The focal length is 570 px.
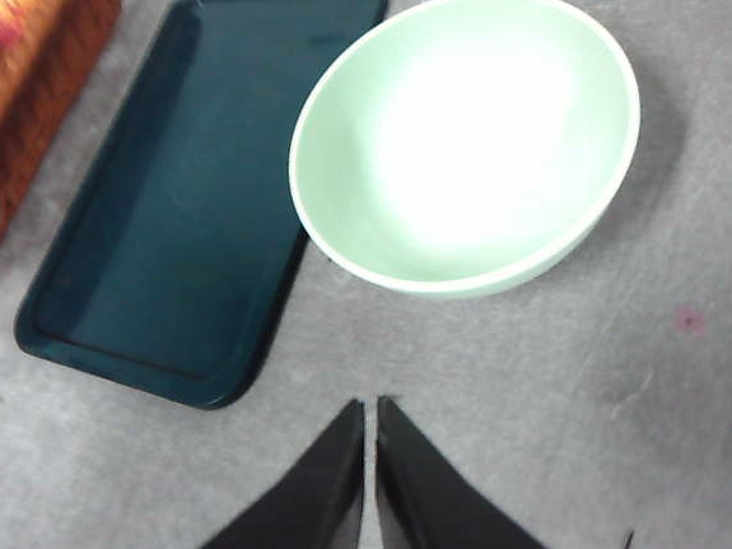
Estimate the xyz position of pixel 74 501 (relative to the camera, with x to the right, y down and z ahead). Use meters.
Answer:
(-0.144, 0.112, 0.286)

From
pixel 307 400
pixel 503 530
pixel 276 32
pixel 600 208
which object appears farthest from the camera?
pixel 276 32

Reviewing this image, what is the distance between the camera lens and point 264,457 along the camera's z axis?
26.1 centimetres

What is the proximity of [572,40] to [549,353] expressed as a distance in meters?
0.130

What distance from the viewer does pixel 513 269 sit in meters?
0.196

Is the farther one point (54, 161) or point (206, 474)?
point (54, 161)

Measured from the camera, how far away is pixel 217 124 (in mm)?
348

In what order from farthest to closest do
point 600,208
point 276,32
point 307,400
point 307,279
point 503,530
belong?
point 276,32
point 307,279
point 307,400
point 600,208
point 503,530

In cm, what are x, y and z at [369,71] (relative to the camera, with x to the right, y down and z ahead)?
(0.2, -9.6, 27.3)

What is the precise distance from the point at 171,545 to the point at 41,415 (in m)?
0.112

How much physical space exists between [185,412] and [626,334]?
20.5cm

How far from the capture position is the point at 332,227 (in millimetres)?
246

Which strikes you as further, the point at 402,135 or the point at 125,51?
the point at 125,51

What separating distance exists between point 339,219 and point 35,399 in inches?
8.03

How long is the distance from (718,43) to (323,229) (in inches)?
7.88

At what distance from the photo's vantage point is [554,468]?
0.220 m

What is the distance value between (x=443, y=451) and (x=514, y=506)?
1.33 inches

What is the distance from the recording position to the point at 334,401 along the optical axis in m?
0.260

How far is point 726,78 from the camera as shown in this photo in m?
0.256

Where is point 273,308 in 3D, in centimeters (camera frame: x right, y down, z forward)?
(-4.6, 1.7, 28.4)

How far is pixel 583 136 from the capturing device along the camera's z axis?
0.255 meters

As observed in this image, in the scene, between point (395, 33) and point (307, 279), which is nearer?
point (395, 33)

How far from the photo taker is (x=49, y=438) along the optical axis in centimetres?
30.5
